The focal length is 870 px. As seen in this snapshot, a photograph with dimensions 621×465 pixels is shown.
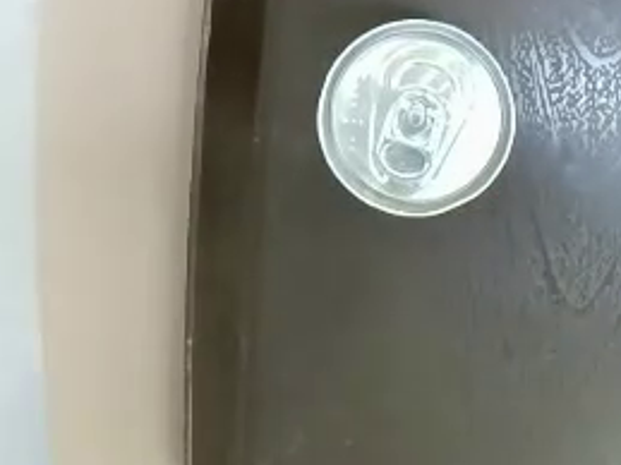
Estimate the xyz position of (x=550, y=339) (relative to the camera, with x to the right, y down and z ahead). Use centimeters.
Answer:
(10.1, 4.6, 35.8)

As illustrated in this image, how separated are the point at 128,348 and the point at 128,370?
0.036 feet

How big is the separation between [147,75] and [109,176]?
4.7 centimetres

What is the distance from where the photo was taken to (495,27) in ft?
1.074

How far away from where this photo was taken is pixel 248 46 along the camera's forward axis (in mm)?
339

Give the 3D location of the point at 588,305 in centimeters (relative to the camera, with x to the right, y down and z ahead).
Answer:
(11.6, 3.1, 35.1)

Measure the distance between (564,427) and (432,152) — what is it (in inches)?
7.70

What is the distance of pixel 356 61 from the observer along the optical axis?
22.3 centimetres

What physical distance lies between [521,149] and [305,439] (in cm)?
16.2

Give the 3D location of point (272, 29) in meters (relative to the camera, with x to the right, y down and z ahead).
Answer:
(-0.017, -0.080, 0.341)

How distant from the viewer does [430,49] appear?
220 mm

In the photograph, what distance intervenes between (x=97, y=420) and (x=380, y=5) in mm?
233

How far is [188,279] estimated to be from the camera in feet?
1.148

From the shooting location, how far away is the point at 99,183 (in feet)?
1.221

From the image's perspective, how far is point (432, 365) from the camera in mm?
369

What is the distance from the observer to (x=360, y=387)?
377 millimetres

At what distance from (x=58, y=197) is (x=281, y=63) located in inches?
4.65

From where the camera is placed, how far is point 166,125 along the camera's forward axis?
0.360 m
